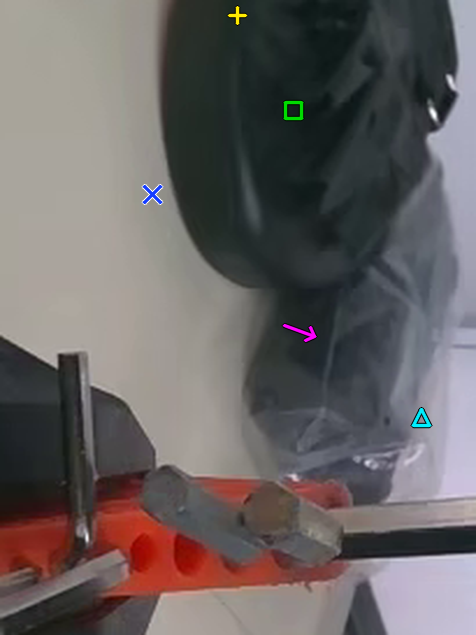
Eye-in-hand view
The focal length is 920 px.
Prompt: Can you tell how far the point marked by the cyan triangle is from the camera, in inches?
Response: 20.7 inches.

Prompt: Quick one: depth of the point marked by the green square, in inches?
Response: Roughly 17.7 inches from the viewpoint.

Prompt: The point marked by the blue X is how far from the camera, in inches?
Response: Estimated at 17.7 inches.

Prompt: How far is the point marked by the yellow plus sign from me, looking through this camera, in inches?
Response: Roughly 17.1 inches from the viewpoint.

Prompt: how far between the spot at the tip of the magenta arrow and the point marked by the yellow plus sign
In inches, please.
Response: It's about 7.2 inches.

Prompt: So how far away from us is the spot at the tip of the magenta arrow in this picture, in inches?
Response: The depth is 21.0 inches.

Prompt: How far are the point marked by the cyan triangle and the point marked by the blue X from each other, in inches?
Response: Close to 7.9 inches.

